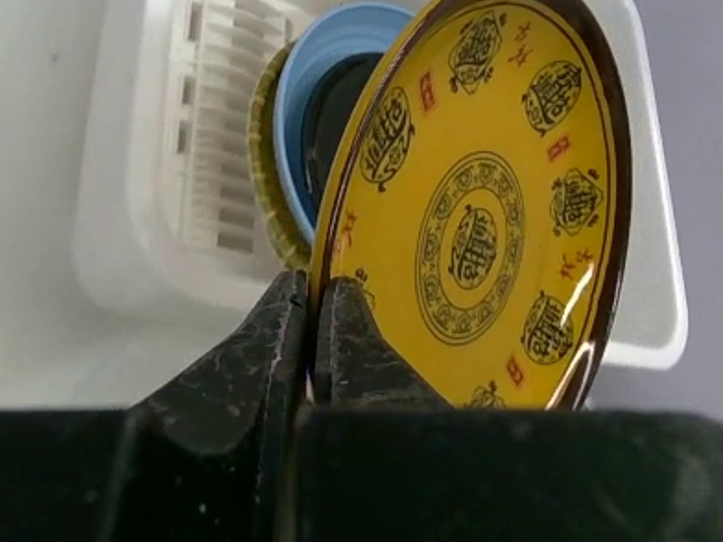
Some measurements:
Input: I need to know if point (375, 181) is closer than 36 centimeters to the camera.
Output: Yes
Input: please estimate depth for point (196, 334)
Output: 42.6 centimeters
Input: What depth would a depth sensor at the camera report for point (308, 227)?
Output: 38.3 centimeters
Input: Estimate depth: point (272, 67).
Output: 40.2 centimeters
Input: From point (666, 511), how far is point (196, 334)?
Output: 40.9 centimeters
Input: Point (666, 511) is it farther from camera than point (37, 386)?
Output: No
Input: Say the depth of point (144, 196).
Output: 24.4 centimeters
